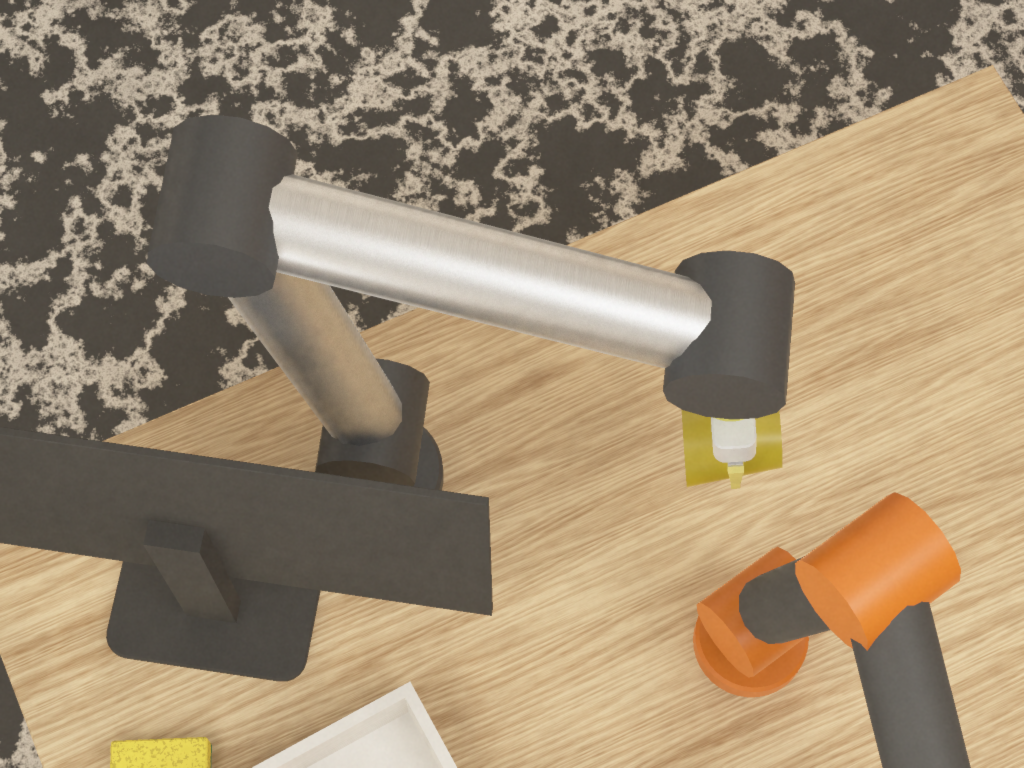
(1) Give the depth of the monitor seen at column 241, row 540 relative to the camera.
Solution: 1.92 m
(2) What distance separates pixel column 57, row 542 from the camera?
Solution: 2.04 m
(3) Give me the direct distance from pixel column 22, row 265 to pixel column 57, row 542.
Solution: 1.07 m
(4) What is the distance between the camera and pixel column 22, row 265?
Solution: 3.01 m
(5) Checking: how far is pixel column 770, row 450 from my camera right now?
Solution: 1.92 m
